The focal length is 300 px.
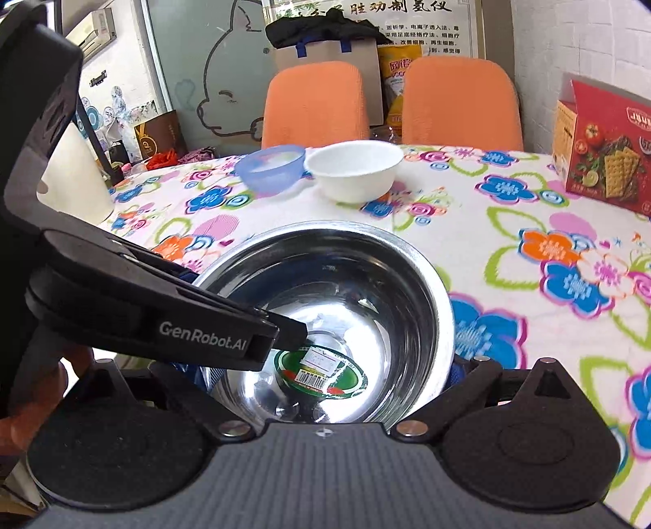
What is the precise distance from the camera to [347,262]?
0.528 feet

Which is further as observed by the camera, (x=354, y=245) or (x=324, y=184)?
(x=324, y=184)

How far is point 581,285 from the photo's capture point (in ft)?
0.638

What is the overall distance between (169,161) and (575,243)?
1.728 meters

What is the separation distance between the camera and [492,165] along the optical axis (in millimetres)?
388

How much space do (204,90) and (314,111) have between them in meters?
0.996

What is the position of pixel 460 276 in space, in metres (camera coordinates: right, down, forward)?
(0.110, 0.008, 0.232)

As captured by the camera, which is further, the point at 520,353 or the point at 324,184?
the point at 324,184

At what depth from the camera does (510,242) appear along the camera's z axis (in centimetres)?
25.3

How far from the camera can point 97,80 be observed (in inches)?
57.25

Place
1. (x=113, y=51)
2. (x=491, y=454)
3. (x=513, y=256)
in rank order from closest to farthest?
(x=491, y=454)
(x=513, y=256)
(x=113, y=51)

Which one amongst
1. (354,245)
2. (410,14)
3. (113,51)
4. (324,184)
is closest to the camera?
(354,245)

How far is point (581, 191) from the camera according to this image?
11.51 inches

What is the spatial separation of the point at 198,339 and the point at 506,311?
8.15 inches

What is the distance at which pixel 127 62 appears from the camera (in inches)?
52.58

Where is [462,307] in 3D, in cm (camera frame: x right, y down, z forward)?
(10.0, 3.1, 20.8)

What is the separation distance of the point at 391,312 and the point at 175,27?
191.1 centimetres

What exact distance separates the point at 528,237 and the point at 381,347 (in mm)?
218

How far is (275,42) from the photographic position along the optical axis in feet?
3.266

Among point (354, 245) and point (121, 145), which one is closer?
point (354, 245)

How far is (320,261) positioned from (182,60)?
5.982 feet

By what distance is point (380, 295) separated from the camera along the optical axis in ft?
0.496

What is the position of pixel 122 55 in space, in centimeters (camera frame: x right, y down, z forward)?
(-135.4, -140.2, 129.8)
